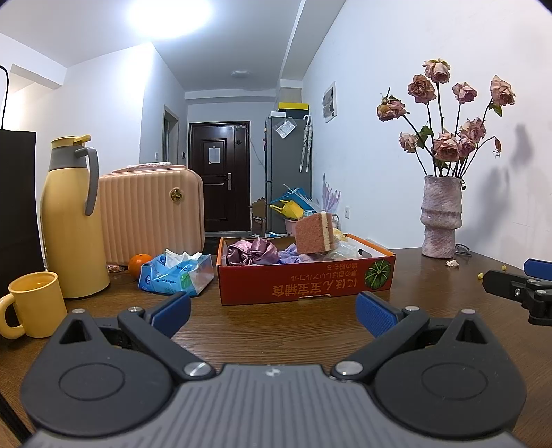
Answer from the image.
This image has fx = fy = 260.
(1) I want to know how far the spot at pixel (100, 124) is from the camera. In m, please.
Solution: 2.35
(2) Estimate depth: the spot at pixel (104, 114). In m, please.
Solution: 2.34
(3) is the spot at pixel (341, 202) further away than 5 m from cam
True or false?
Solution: false
